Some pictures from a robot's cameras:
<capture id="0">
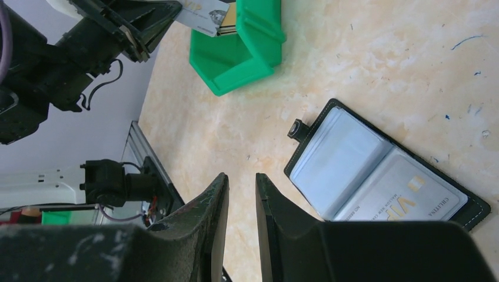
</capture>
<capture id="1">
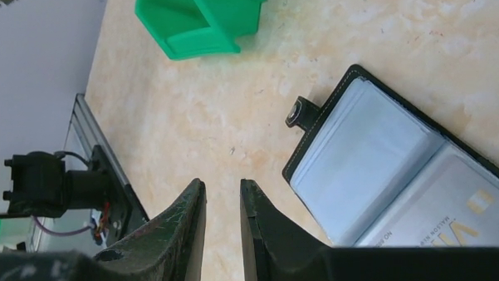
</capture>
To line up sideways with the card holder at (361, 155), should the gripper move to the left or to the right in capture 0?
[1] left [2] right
[2] right
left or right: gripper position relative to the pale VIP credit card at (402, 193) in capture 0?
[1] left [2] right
[1] left
